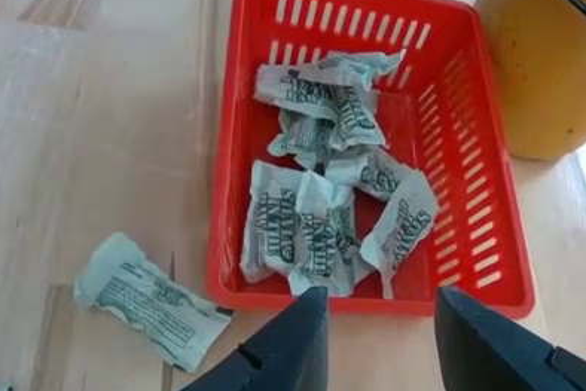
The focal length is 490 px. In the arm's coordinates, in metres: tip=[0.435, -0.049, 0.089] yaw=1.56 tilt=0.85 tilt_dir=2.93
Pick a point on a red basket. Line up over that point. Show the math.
Red basket: pixel (311, 11)
Where the gripper would land: (316, 385)
Gap right in the image ≈ -0.016 m
Gap up in the image ≈ 0.158 m
Image right, in the arm's axes = (cos(yaw), sin(yaw)) = (cos(1.56), sin(1.56)) = (0.011, 1.000)
Image up, in the arm's axes = (-sin(yaw), cos(yaw)) = (-1.000, 0.011)
Move = gap right * image right + gap up * image up = -0.016 * (0.011, 1.000) + 0.158 * (-1.000, 0.011) = (-0.158, -0.014) m
New position = tip + move = (0.435, -0.049) + (-0.158, -0.014) = (0.277, -0.063) m
Length of the move = sqrt((-0.158)^2 + (-0.014)^2) = 0.159 m
Already lined up (within 0.02 m)? 0.159 >= 0.02, so no
